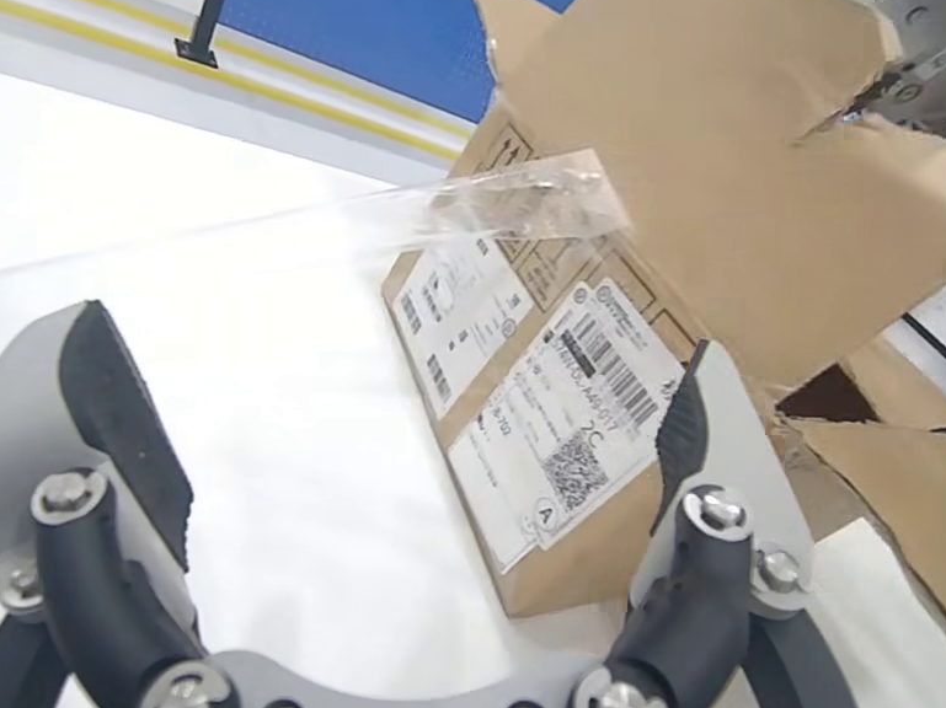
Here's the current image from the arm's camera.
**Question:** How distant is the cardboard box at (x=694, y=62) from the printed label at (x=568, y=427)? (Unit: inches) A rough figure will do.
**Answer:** 7

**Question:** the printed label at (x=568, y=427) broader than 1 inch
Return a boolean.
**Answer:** True

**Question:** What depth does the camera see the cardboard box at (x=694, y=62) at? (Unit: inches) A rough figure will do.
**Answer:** 10

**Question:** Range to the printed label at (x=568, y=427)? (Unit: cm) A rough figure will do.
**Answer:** 26

